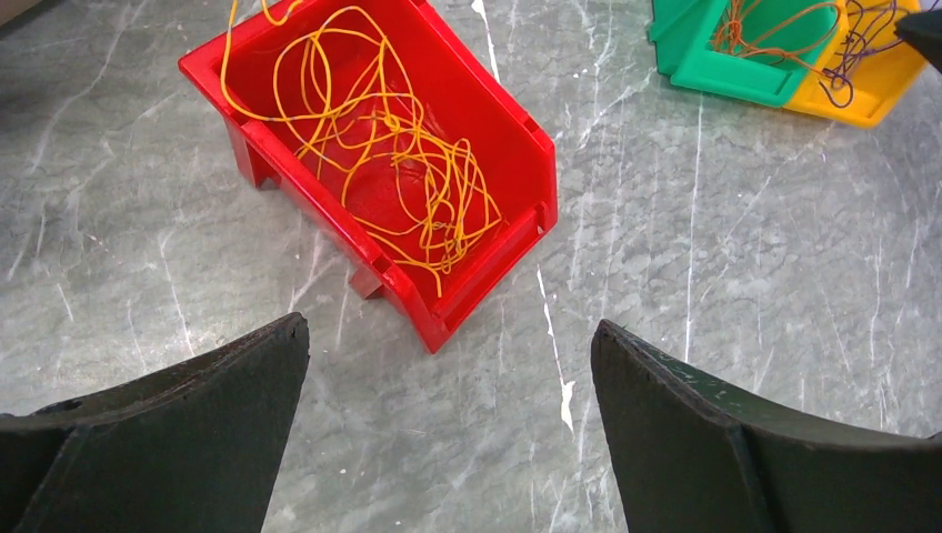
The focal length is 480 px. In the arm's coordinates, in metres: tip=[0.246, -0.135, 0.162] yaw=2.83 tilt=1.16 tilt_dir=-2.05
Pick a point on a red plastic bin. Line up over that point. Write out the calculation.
Red plastic bin: pixel (472, 110)
Spot straight below the gripper: (369, 353)
Offset right in the image ≈ 0.040 m
Offset up in the image ≈ 0.134 m
Image right, in the arm's axes = (cos(yaw), sin(yaw)) = (cos(2.83), sin(2.83)) = (-0.952, 0.307)
Image up, in the arm's axes = (-sin(yaw), cos(yaw)) = (-0.307, -0.952)
Move = offset right · image right + offset up · image up = 0.040 · (-0.952, 0.307) + 0.134 · (-0.307, -0.952) = (-0.079, -0.115) m
New position = tip + move = (0.246, -0.135) + (-0.079, -0.115) = (0.167, -0.250) m
Length of the move = √((-0.079)² + (-0.115)²) = 0.140 m
Lined up before the move (within 0.02 m)? 0.140 ≥ 0.02, so no
